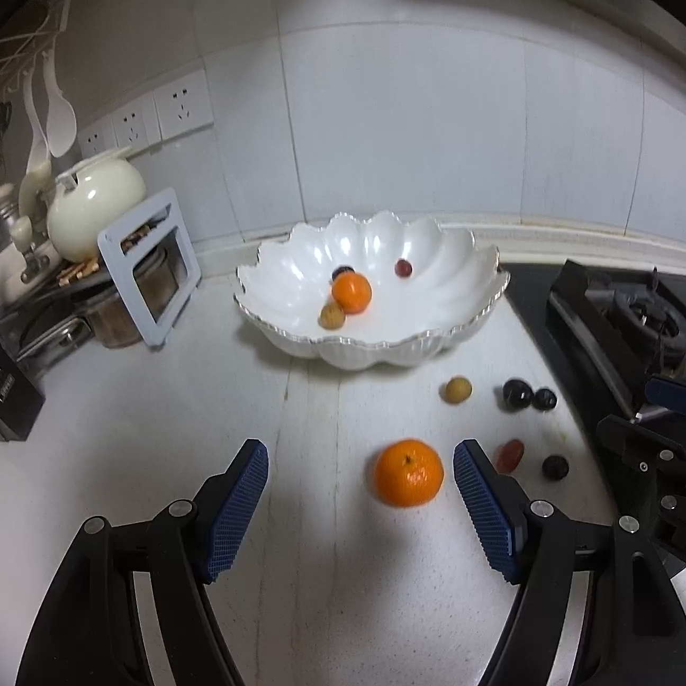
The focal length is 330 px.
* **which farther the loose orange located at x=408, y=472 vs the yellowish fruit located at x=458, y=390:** the yellowish fruit
